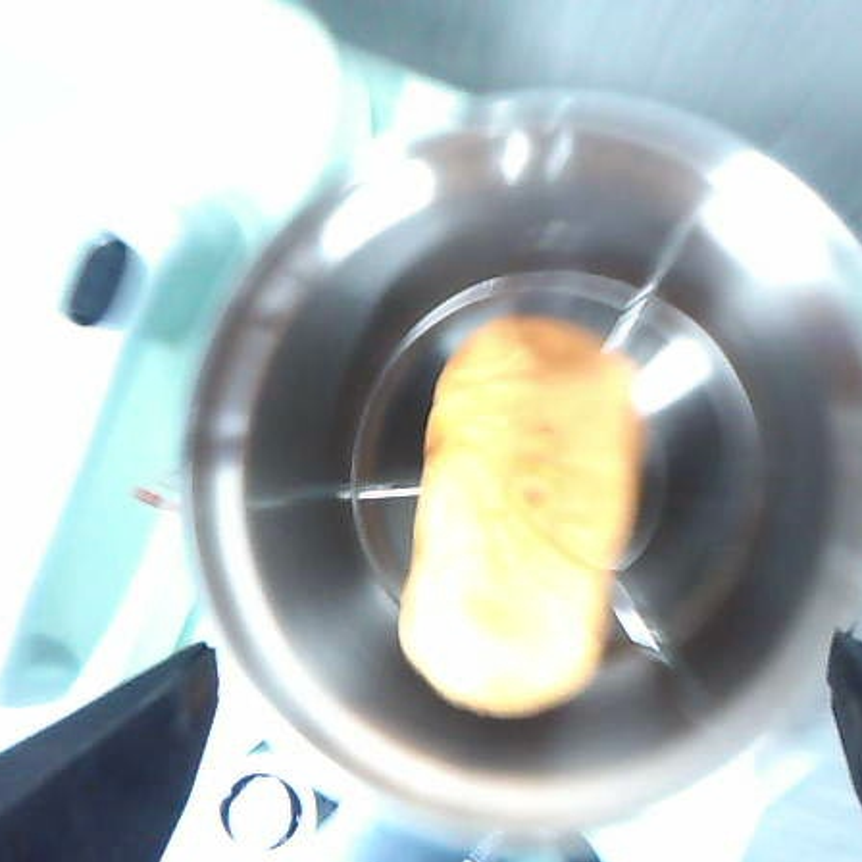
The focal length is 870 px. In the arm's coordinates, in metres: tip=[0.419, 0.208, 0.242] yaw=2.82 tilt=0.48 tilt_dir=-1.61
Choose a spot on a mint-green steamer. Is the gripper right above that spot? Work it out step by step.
Mint-green steamer: at (276, 481)
Going straight down, the gripper lands at: (571, 622)
Error right in the image ≈ -0.071 m
Error up in the image ≈ 0.031 m
Image right, in the arm's axes = (cos(yaw), sin(yaw)) = (cos(2.82), sin(2.82)) = (-0.949, 0.316)
Image up, in the arm's axes = (-sin(yaw), cos(yaw)) = (-0.316, -0.949)
Move = error right · image right + error up · image up = -0.071 · (-0.949, 0.316) + 0.031 · (-0.316, -0.949) = (0.058, -0.052) m
Target = tip + move = (0.419, 0.208) + (0.058, -0.052) = (0.477, 0.156) m
Length of the move = √(0.058² + (-0.052)²) = 0.078 m
Lined up (within 0.02 m)? 0.078 ≥ 0.02, so no
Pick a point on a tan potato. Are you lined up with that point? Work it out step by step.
Tan potato: at (520, 510)
Going straight down, the gripper lands at: (571, 622)
Error right in the image ≈ -0.012 m
Error up in the image ≈ 0.024 m
Image right, in the arm's axes = (cos(yaw), sin(yaw)) = (cos(2.82), sin(2.82)) = (-0.949, 0.316)
Image up, in the arm's axes = (-sin(yaw), cos(yaw)) = (-0.316, -0.949)
Move = error right · image right + error up · image up = -0.012 · (-0.949, 0.316) + 0.024 · (-0.316, -0.949) = (0.004, -0.027) m
Target = tip + move = (0.419, 0.208) + (0.004, -0.027) = (0.423, 0.181) m
Length of the move = √(0.004² + (-0.027)²) = 0.027 m
Lined up (within 0.02 m)? 0.027 ≥ 0.02, so no
